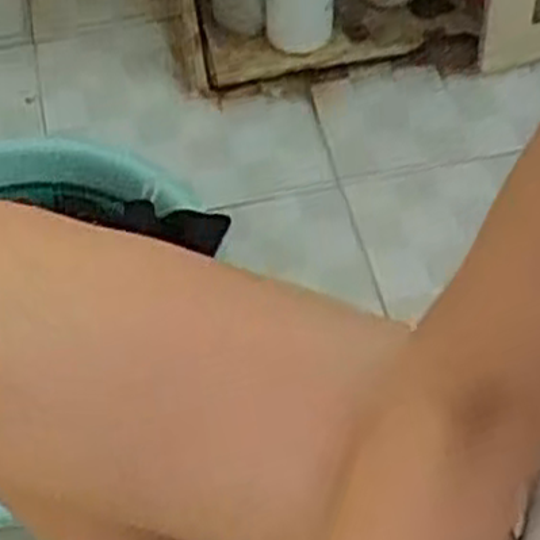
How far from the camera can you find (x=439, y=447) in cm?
42.7

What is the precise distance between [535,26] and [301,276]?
1.124 ft

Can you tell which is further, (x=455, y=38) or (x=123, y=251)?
(x=455, y=38)

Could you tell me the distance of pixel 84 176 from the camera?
3.032 ft

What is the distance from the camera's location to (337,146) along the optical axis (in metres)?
1.015

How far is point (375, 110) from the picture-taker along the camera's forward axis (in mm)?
1045

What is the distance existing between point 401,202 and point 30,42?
45.4 centimetres

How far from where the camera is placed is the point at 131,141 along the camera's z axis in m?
1.184

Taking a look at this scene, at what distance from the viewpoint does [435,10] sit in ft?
3.570

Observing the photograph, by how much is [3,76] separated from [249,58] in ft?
0.902

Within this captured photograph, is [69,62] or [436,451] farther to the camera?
[69,62]

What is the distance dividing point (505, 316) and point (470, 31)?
0.769m

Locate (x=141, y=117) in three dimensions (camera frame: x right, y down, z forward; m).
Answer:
(-0.150, -0.178, 1.169)

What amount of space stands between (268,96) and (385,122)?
123 millimetres

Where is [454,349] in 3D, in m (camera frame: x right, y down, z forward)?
(0.075, 0.033, 0.415)

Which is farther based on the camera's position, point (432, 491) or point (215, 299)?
point (215, 299)

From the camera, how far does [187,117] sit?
1.185 metres

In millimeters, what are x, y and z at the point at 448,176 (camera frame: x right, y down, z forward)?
(175, -92, 998)

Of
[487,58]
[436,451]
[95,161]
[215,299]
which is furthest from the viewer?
[487,58]

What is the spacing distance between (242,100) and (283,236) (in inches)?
6.03

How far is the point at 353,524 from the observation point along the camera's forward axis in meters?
0.442

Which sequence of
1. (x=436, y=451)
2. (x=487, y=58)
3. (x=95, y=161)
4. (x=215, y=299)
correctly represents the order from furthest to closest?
1. (x=487, y=58)
2. (x=95, y=161)
3. (x=215, y=299)
4. (x=436, y=451)

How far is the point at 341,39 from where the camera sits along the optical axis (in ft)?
3.475
